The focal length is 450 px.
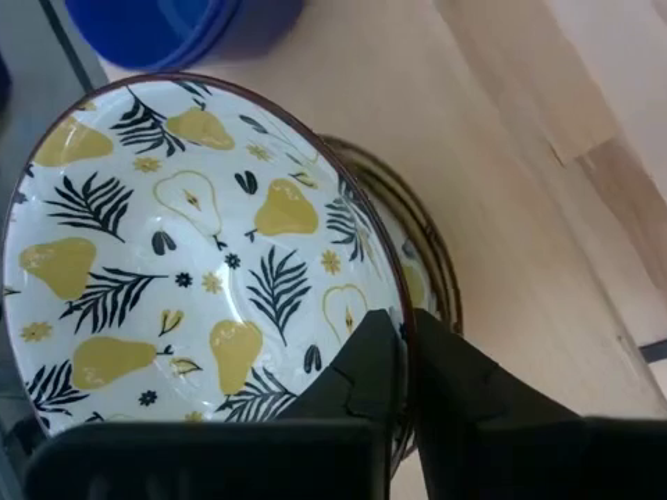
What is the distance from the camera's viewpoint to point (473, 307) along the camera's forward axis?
0.605 feet

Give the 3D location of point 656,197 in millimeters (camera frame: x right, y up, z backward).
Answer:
(196, 32, -260)

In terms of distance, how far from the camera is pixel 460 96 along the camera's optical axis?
0.563 feet

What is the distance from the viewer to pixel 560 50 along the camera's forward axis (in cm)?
27.5

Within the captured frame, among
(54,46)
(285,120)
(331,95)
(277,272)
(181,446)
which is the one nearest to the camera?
(181,446)

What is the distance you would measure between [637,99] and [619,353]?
0.179 metres

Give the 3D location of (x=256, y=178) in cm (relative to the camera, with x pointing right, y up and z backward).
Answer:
(-2.2, 2.1, -13.4)

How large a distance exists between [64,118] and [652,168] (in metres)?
0.297

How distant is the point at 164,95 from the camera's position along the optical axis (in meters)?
0.119

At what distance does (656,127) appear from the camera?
9.97 inches

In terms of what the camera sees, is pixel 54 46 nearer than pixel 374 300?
No

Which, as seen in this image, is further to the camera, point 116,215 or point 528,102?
point 528,102

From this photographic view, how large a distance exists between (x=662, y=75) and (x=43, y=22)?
2.607m

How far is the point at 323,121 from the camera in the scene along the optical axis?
209 mm

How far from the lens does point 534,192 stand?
0.535 ft

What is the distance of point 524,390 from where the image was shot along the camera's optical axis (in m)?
0.065

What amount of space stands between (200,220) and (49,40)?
2.547 metres

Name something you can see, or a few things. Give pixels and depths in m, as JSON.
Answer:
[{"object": "top patterned bowl", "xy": [198, 250], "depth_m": 0.152}]
